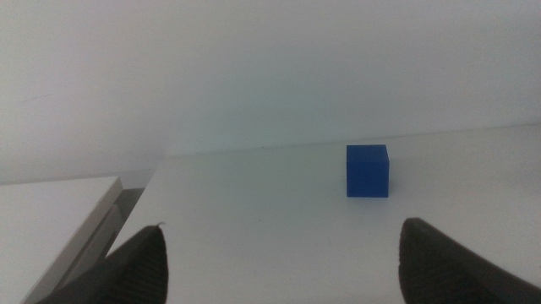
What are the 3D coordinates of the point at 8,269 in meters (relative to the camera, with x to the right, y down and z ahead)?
(-0.299, 0.130, 0.430)

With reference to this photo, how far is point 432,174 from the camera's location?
52.5cm

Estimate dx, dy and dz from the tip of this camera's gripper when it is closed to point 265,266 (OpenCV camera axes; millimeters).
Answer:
(-13, 88, 278)

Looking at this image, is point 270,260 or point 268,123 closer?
point 270,260

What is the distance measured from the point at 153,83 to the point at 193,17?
126 millimetres

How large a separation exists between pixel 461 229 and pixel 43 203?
22.07 inches

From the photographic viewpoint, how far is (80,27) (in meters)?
0.59

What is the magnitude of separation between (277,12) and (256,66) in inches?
3.42

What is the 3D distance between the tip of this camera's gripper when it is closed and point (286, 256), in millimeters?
299

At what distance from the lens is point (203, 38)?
23.24 inches

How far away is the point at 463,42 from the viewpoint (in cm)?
58.6

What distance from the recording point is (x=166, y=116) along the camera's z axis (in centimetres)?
64.5

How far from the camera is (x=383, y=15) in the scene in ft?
1.88

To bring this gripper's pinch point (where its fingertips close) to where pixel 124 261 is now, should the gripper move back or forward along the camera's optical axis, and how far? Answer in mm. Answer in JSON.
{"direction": "back", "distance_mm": 27}

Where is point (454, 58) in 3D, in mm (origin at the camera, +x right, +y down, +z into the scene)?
(279, -148, 597)

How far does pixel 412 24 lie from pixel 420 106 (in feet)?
0.44

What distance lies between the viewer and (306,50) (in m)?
0.59

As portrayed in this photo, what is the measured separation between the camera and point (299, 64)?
60.5 centimetres

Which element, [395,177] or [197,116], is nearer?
[395,177]

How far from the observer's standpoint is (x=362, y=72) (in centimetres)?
60.8

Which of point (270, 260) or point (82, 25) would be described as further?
point (82, 25)

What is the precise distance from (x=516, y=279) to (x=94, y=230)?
53.5cm

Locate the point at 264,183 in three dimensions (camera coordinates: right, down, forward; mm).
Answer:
(-15, 43, 554)

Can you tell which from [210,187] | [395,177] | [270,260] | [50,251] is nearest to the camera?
[270,260]

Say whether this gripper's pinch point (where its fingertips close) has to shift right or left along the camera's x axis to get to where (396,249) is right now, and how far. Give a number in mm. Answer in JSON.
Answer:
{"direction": "right", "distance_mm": 122}

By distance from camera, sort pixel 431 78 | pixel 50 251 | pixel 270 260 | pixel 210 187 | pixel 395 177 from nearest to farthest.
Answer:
pixel 270 260 < pixel 50 251 < pixel 395 177 < pixel 210 187 < pixel 431 78

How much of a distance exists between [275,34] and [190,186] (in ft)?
0.87
